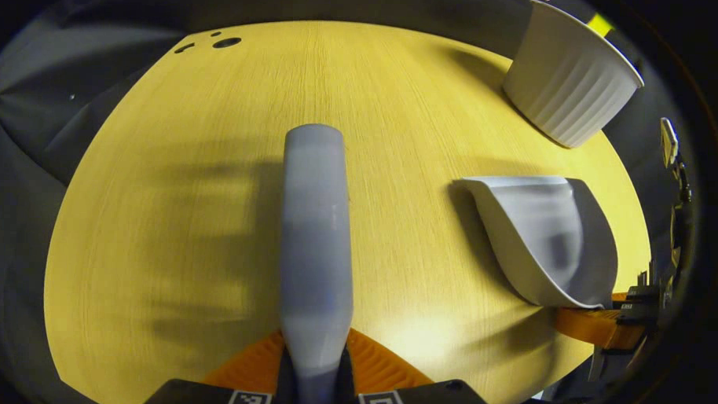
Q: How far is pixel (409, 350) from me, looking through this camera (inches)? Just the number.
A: 5.5
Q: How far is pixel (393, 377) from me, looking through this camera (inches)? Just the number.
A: 3.1
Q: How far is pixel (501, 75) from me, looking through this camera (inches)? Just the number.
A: 14.6
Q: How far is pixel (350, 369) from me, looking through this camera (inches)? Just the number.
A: 3.4
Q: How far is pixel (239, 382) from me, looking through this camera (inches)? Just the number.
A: 2.6
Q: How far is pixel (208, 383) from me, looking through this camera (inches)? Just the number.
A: 2.4
